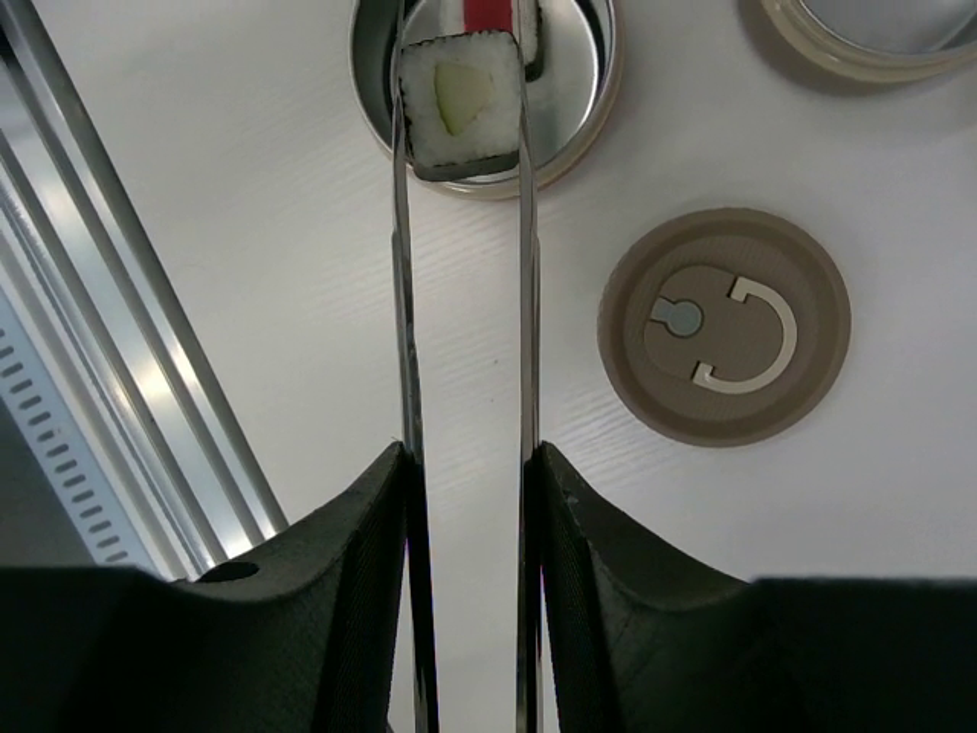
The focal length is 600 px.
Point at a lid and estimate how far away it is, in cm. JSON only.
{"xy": [727, 312], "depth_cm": 28.3}
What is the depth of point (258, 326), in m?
0.336
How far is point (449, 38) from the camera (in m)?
0.194
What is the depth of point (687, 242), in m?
0.283
